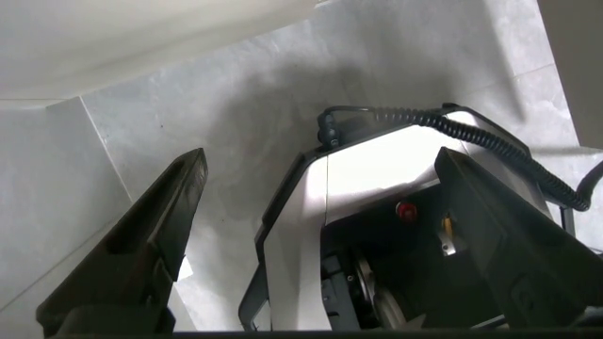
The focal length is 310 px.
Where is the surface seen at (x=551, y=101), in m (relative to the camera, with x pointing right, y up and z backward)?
(0.579, 0.168, -0.709)

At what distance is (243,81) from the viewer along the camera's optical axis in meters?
0.596

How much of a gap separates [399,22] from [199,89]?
41.3cm

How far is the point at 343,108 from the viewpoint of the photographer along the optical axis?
61.9 cm

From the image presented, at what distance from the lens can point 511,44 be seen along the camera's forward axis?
65.8cm

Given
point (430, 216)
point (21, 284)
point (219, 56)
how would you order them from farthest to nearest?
point (219, 56) → point (430, 216) → point (21, 284)

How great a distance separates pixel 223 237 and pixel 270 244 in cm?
26.3

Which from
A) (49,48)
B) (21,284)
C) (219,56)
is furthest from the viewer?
(219,56)

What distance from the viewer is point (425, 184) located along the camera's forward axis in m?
0.454

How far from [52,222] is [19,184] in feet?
0.222

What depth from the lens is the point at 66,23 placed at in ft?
0.656

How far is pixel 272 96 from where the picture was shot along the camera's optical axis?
61.3 cm

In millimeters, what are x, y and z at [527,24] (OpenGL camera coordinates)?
(478, 317, -650)

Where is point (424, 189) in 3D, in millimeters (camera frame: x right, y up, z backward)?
(182, -24, -456)

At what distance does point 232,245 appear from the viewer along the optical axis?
68.7cm

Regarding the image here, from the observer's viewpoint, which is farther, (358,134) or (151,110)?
(151,110)

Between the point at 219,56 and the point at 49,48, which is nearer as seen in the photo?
the point at 49,48

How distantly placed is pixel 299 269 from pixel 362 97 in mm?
375

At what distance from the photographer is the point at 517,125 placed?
0.712 m

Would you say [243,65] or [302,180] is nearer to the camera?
[302,180]

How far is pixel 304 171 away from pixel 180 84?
1.067 ft

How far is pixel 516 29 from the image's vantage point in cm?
65.0

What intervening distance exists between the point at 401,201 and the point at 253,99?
342 mm
